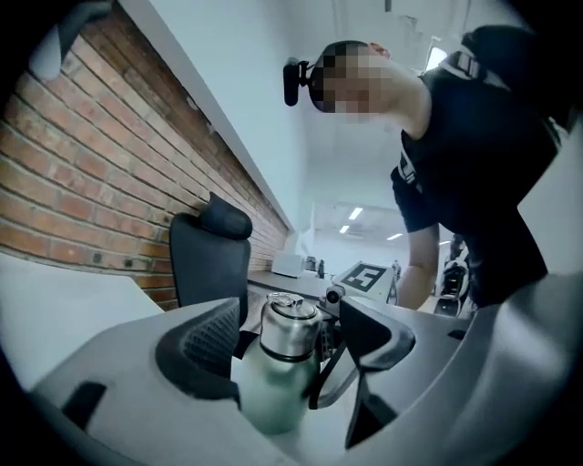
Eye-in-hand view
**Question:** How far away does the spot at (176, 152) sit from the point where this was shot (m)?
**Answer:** It's about 0.359 metres away.

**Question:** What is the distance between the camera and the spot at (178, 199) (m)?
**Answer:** That's 0.424 metres.

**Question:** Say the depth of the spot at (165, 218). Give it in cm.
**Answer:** Estimated at 39.1 centimetres.

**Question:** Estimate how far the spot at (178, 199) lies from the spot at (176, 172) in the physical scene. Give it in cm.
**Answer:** Roughly 10.2 centimetres.

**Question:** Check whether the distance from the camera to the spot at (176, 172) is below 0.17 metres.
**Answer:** nope

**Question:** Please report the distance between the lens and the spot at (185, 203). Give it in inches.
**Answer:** Estimated at 18.0 inches.

